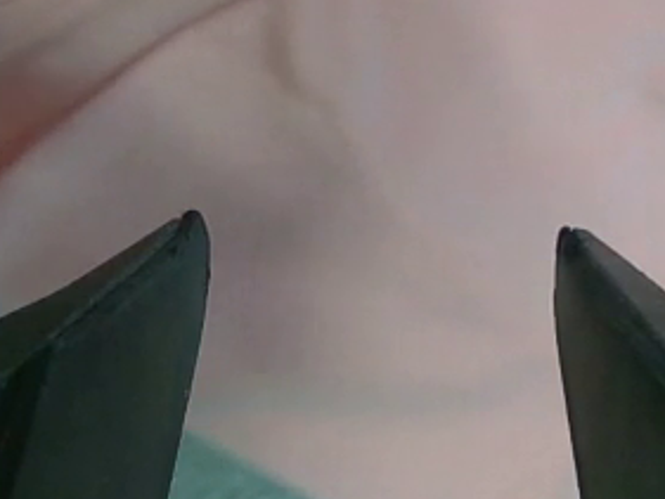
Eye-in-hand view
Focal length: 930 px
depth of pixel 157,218 Approximately 20.7 centimeters.
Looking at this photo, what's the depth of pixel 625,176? 28.5 centimeters, roughly.
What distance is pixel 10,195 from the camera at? I'd estimate 18.6 centimeters.
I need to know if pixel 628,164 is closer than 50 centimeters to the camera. yes
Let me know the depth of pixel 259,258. Its depth is about 22.6 centimeters.
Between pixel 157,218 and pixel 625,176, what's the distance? I get 15.3 centimeters.
